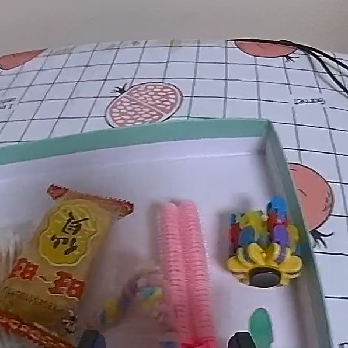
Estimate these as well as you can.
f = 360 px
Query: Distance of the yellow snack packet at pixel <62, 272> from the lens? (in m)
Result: 0.167 meters.
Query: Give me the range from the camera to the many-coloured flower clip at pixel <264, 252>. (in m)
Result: 0.170 meters.
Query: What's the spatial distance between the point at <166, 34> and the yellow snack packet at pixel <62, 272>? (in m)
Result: 0.337 meters.
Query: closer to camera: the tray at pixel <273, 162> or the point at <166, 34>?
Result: The tray at pixel <273, 162>.
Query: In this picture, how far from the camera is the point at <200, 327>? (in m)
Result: 0.154 meters.
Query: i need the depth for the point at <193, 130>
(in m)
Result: 0.249 meters.
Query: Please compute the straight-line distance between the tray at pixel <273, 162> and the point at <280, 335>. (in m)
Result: 0.112 meters.
